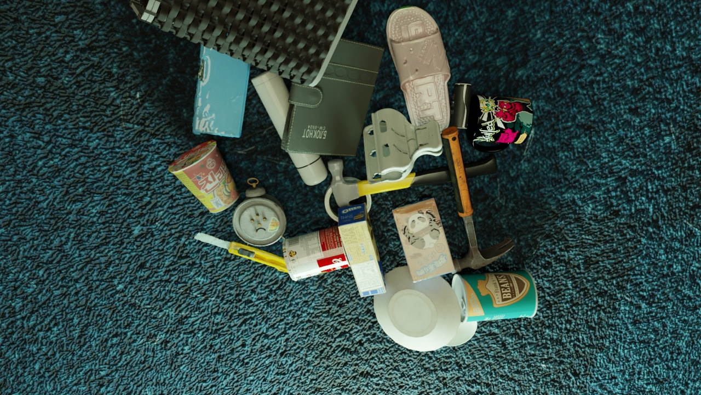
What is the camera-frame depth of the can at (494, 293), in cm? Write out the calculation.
Edge pixels: (457, 297), (537, 292)
Real size parallel to the image plane ≈ 16.5 cm
Apparent size = √((537 − 457)² + (297 − 292)²) = 80 px
Focal length ≈ 500 px
Depth = focal length × real size ÷ apparent size = 500 × 16.5 ÷ 80 = 103.1 cm
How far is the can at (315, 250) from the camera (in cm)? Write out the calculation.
Edge pixels: (284, 261), (342, 246)
Real size parallel to the image plane ≈ 11.9 cm
Apparent size = √((342 − 284)² + (261 − 246)²) = 60 px
Depth = focal length × real size ÷ apparent size = 500 × 11.9 ÷ 60 = 99.2 cm
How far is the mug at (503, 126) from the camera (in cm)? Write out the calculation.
Edge pixels: (467, 123), (532, 123)
Real size parallel to the image plane ≈ 12.1 cm
Apparent size = 532 − 467 = 65 px
Depth = focal length × real size ÷ apparent size = 500 × 12.1 ÷ 65 = 93.1 cm
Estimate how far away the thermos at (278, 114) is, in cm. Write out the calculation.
Edge pixels: (263, 72), (319, 183)
Real size parallel to the image plane ≈ 23.0 cm
Apparent size = √((319 − 263)² + (183 − 72)²) = 124 px
Depth = focal length × real size ÷ apparent size = 500 × 23.0 ÷ 124 = 92.7 cm
